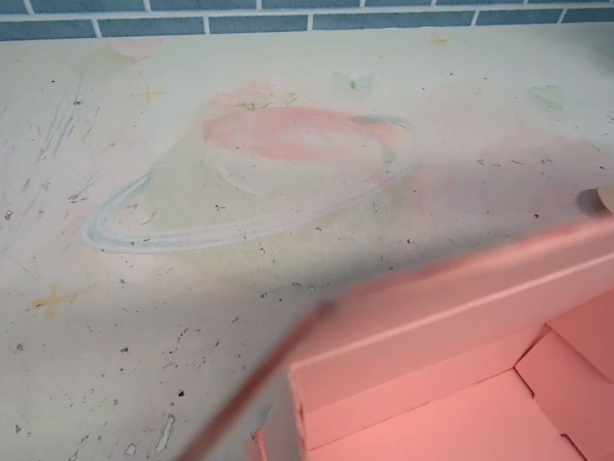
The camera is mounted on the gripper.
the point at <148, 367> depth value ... 21.0 centimeters
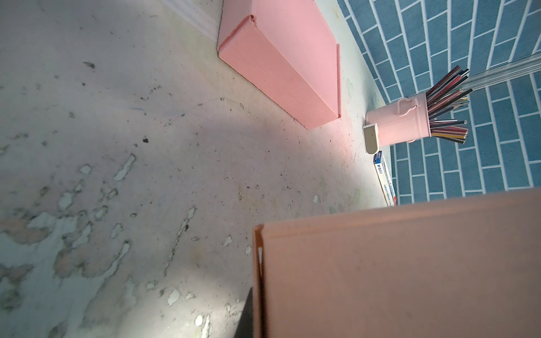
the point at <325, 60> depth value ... 21.6 centimeters
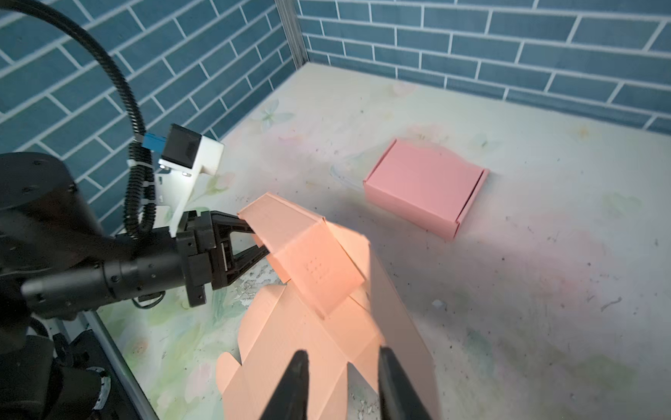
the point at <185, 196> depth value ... 24.6 centimeters
